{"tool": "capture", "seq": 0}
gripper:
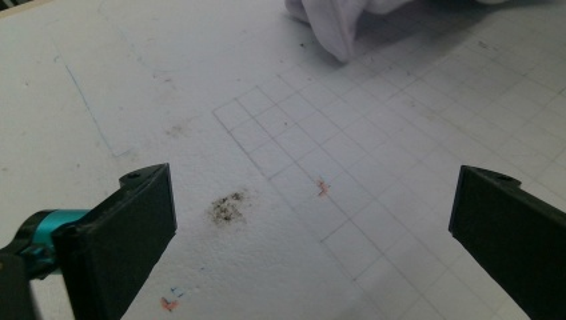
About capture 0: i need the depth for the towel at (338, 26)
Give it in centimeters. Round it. ~20 cm
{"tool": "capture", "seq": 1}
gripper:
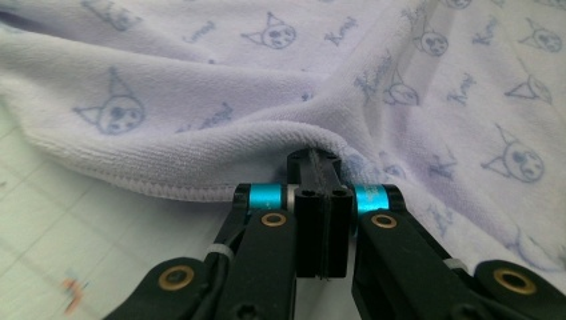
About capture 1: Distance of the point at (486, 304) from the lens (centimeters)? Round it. ~5 cm
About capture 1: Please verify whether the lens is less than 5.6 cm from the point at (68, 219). no
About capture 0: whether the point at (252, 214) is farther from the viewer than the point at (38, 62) no
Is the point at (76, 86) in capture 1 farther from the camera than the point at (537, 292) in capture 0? yes
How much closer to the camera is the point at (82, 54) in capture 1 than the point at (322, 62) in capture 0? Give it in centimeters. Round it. 12 cm
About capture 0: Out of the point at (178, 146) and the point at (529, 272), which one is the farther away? the point at (178, 146)
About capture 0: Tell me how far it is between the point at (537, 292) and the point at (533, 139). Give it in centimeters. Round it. ~15 cm
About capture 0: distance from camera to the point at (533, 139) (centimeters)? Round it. ~17 cm
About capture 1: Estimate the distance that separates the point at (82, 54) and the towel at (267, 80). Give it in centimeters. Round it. ~7 cm
